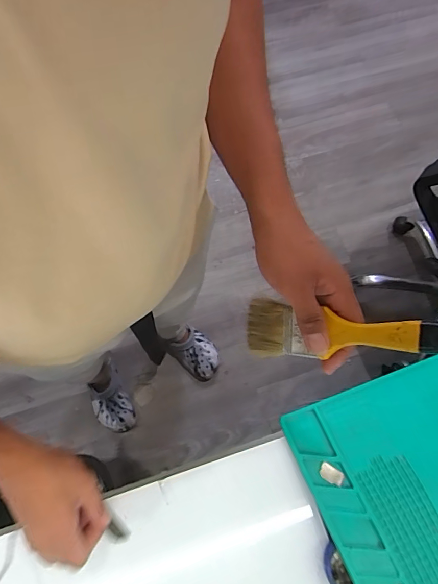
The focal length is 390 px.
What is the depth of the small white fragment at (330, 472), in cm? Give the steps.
Edge pixels: (320, 467), (344, 483)
True size: about 3.3 cm
Size in pixels = sqrt((344 - 320)^2 + (483 - 467)^2) = 29 px
Depth = focal length * true size / size in pixels = 390 * 3.3 / 29 = 44.4 cm
